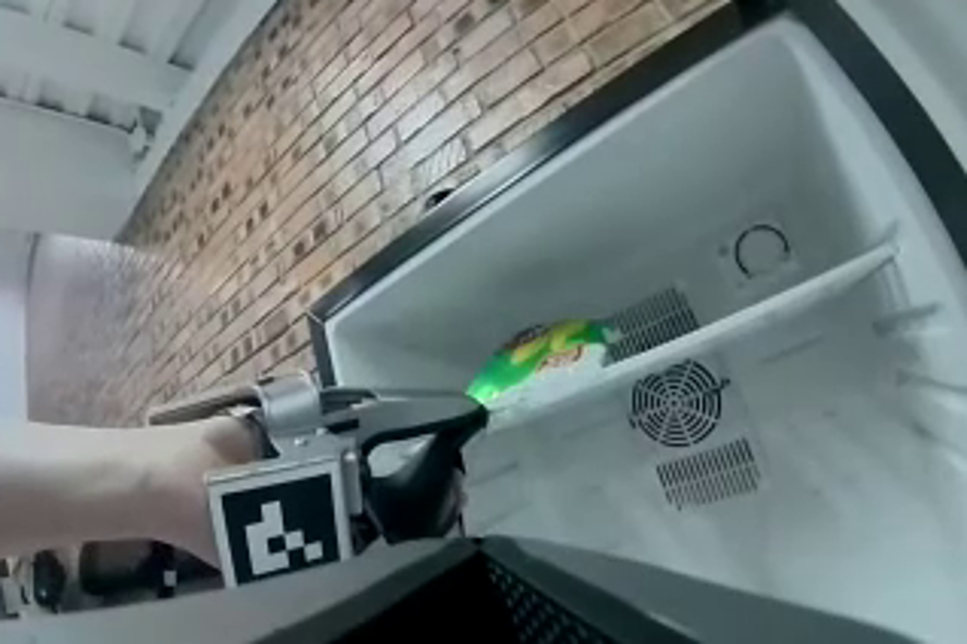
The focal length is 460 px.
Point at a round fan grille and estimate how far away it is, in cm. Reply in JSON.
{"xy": [676, 402], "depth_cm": 38.2}
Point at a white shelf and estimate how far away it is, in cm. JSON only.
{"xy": [770, 314], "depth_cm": 22.1}
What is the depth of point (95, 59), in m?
1.354
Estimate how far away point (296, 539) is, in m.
0.170
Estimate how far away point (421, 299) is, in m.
0.356
